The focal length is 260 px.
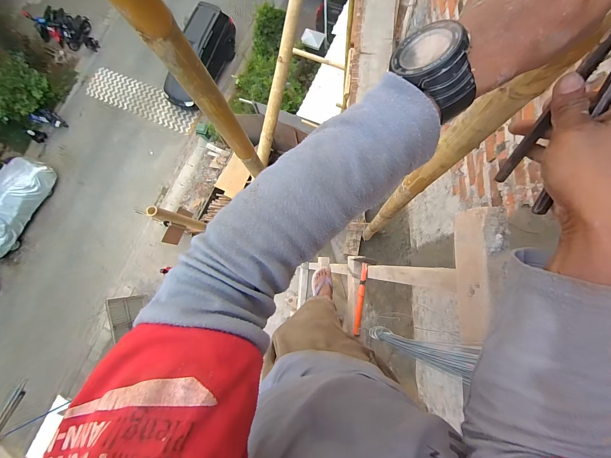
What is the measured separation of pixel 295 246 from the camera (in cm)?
18.5

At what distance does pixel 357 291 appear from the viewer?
3.002ft

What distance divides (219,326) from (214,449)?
59 millimetres

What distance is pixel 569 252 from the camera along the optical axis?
206 millimetres

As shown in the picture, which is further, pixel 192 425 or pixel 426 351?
pixel 426 351

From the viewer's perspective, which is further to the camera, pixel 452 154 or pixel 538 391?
pixel 452 154

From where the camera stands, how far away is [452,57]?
15.2 cm

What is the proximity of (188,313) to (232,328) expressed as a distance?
0.03 metres

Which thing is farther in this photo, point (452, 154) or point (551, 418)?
point (452, 154)

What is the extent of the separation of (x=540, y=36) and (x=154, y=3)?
0.50 metres

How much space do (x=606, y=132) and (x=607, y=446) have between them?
24.9 centimetres

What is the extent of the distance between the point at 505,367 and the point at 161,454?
0.29 meters

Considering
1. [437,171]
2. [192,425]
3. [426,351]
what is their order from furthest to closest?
1. [437,171]
2. [426,351]
3. [192,425]

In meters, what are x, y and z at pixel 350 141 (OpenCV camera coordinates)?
(0.030, -0.057, 0.173)

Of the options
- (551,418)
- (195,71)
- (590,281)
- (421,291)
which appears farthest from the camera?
(421,291)

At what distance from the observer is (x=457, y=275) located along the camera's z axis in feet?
1.48

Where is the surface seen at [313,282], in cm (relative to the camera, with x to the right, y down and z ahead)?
(4.1, 27.2, 133.5)

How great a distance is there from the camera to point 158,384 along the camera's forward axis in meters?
0.14

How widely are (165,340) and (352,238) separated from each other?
2.07 meters

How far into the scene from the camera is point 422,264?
1.96 meters

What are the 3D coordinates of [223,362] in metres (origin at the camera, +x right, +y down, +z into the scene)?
(-0.047, 0.077, 0.151)

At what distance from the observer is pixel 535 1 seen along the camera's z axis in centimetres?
15.3

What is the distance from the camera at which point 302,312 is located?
77.1 centimetres
